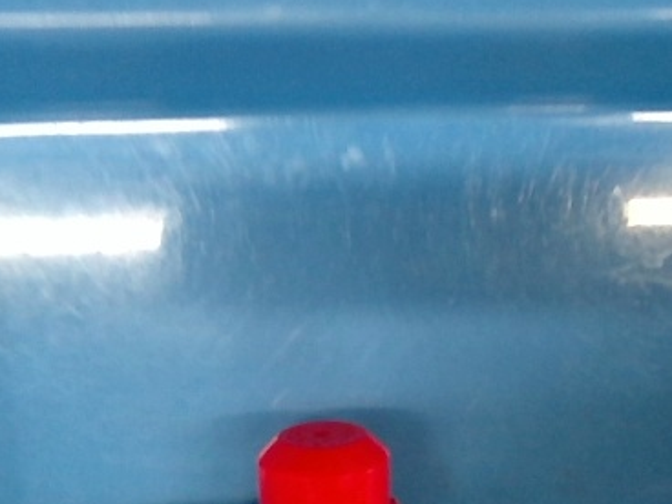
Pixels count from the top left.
**Question:** Could you check which is nearer to the camera, the spot at [537, 181] or the spot at [366, 24]?
**Answer:** It looks like the spot at [366, 24] is nearer.

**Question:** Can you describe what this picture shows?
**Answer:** A close view of a shiny, scuffed blue surface with bright light reflections and a rounded object poking in at the bottom edge.

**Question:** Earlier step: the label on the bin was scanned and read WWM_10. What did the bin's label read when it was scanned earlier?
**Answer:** WWM_10

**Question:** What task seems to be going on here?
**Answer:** Unclear, possibly picking from a bin

**Question:** What's the depth to the spot at [21, 448], in centimetres?
**Answer:** Somewhere near 16.1 cm.

**Question:** Guess how far the blue tray @ [329, 148] is from the lens. Answer in centimetres.
**Answer:** Depth: 16.0 cm.

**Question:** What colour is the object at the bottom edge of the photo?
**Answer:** Bright red

